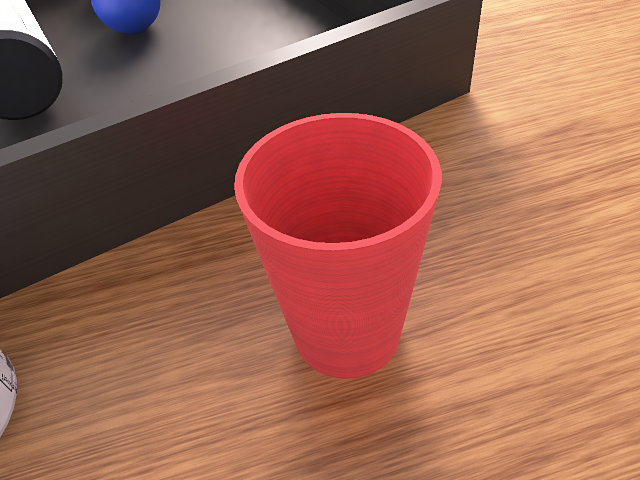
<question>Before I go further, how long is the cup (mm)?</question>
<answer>That's around 101 mm.</answer>
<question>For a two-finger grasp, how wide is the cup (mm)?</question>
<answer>Just about 67 mm.</answer>
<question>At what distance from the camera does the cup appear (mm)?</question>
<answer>Estimated at 252 mm.</answer>
